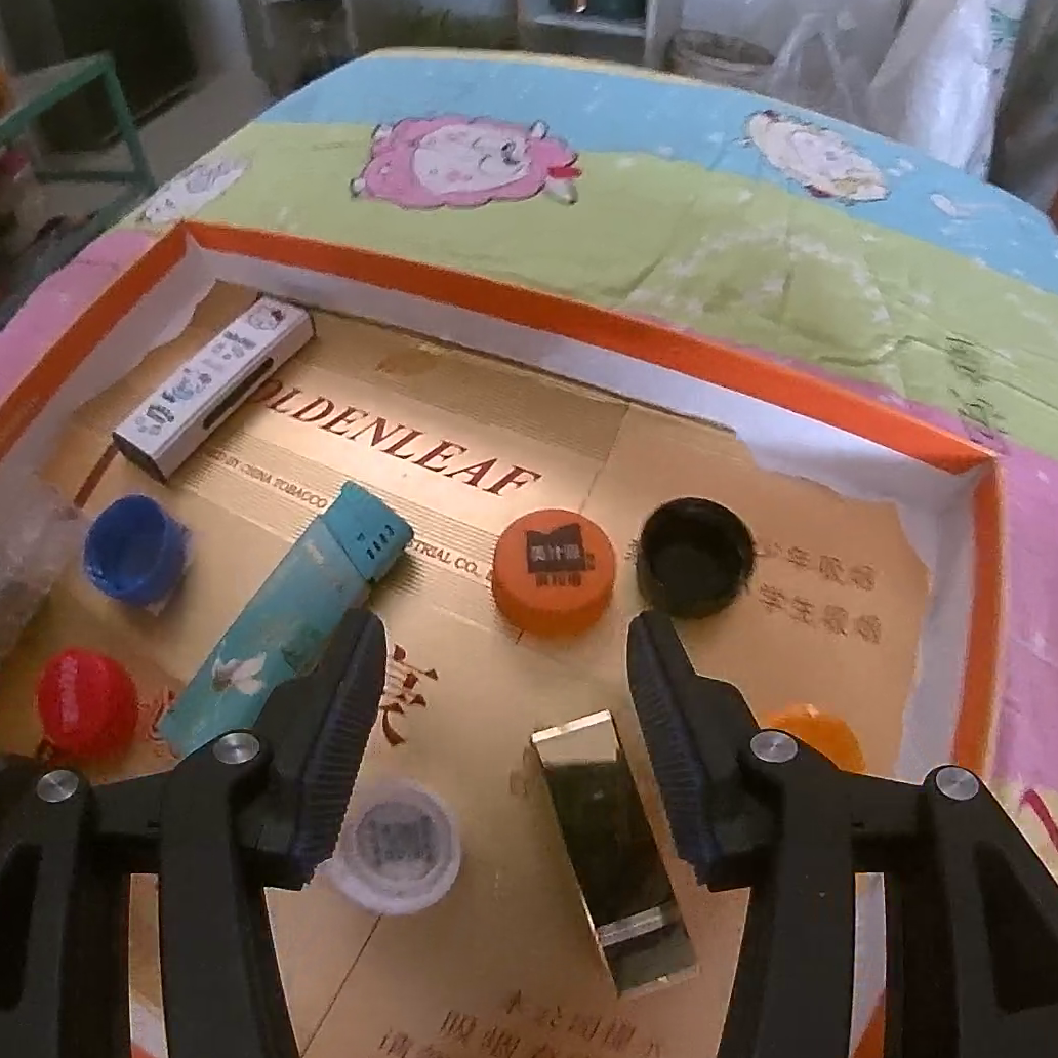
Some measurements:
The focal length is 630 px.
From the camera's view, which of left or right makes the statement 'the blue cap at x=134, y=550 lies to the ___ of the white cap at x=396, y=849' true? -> left
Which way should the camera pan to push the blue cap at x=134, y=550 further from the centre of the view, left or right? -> right
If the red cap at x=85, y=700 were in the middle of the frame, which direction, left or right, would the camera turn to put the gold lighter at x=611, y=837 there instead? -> right
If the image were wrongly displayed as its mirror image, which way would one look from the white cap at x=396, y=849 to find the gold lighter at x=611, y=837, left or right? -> left
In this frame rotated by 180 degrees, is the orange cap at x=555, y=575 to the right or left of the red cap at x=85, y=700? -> left
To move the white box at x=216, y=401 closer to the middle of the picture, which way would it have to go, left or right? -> right
